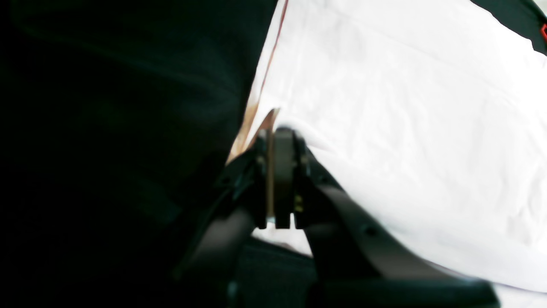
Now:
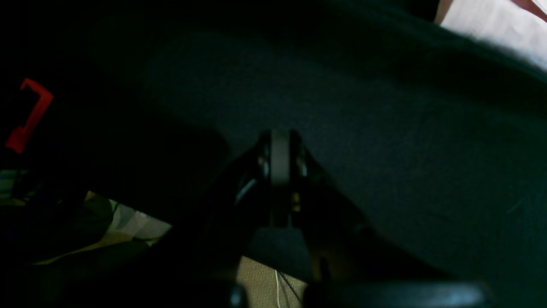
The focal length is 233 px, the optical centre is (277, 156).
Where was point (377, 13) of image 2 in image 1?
[158, 207]
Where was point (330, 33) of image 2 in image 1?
[108, 226]
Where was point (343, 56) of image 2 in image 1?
[122, 248]
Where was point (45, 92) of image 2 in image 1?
out of view
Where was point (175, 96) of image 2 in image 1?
out of view
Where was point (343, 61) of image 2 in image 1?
[122, 253]
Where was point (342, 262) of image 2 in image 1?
on the gripper
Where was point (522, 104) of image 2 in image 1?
[282, 281]
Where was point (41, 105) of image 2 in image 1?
out of view
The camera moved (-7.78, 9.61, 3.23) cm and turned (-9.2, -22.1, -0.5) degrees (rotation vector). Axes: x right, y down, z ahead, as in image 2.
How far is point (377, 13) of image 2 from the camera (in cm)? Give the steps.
Same point in image 1: (158, 207)
Lens distortion: small
With the camera's turn undone = (158, 207) rotated by (9.2, 22.1, 0.5) degrees = (258, 165)
Parallax in y = 165 − 13 = 152 px
Pixels from centre = 165 − 156 = 9 px
Depth = (focal length × move down − pixels from centre × move ahead) / parallax = (233 × 9.61 − 9 × 3.23) / 152 = (2239.13 − 29.07) / 152 = 2210.06 / 152 = 14.5 cm
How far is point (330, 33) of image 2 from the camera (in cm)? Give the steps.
Same point in image 1: (108, 226)
Lens distortion: small
With the camera's turn undone = (108, 226) rotated by (9.2, 22.1, 0.5) degrees = (222, 178)
Parallax in y = 178 − 33 = 145 px
Pixels from centre = 178 − 156 = 22 px
Depth = (focal length × move down − pixels from centre × move ahead) / parallax = (233 × 9.61 − 22 × 3.23) / 145 = (2239.13 − 71.06) / 145 = 2168.07 / 145 = 15.0 cm
